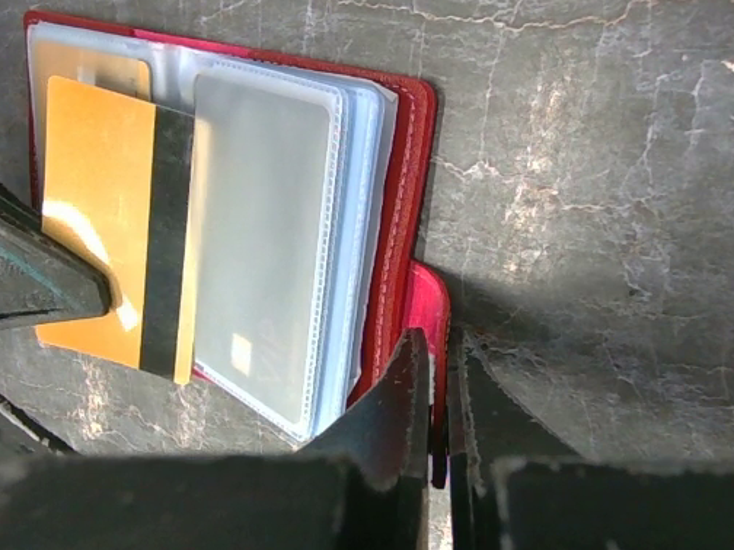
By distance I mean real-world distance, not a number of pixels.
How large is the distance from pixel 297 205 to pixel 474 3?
62mm

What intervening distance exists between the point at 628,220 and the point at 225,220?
4.21 inches

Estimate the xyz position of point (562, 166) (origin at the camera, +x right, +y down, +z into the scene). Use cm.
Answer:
(4.1, -2.3, 12.7)

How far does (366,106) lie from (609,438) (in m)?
0.09

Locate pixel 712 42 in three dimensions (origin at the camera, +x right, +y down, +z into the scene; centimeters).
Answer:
(6.2, -4.2, 10.5)

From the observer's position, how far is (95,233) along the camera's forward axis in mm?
201

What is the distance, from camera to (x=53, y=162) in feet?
0.65

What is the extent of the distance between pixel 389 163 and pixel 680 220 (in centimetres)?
6.6

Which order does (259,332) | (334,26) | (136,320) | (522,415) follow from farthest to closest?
(136,320), (259,332), (334,26), (522,415)

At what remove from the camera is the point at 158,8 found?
191mm

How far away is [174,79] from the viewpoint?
7.13 inches

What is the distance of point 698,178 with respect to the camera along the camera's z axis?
112 millimetres

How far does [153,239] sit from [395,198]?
0.08 m

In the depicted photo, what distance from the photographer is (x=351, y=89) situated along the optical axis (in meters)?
0.14

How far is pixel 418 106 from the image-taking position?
0.14 meters

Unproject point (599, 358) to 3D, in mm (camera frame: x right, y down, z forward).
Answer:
(50, 18, 131)

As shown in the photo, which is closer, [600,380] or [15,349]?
[600,380]

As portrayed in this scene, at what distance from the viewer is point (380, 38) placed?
147mm

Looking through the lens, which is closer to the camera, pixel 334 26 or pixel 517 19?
pixel 517 19

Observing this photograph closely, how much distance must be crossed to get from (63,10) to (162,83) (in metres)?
0.06

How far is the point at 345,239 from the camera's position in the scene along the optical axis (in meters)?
0.15

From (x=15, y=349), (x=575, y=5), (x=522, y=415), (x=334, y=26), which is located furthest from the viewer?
(x=15, y=349)

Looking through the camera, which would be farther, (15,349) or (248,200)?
(15,349)
